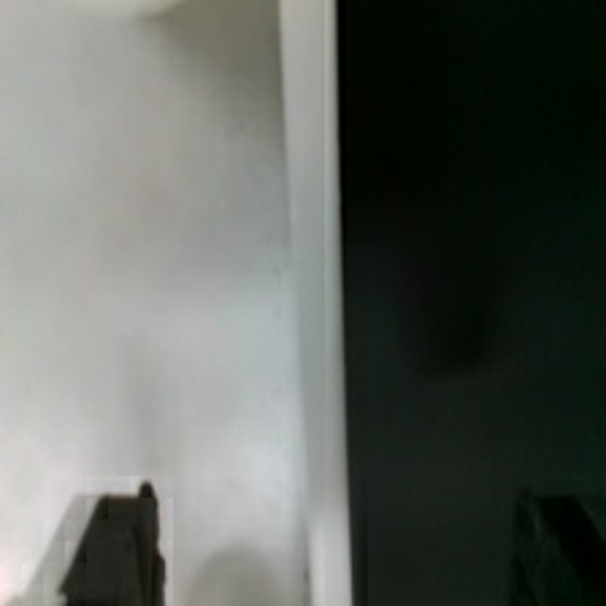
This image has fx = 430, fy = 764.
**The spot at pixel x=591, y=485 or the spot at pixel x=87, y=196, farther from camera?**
the spot at pixel x=591, y=485

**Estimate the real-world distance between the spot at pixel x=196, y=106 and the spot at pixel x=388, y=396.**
2.0 inches

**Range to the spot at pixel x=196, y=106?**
3.1 inches

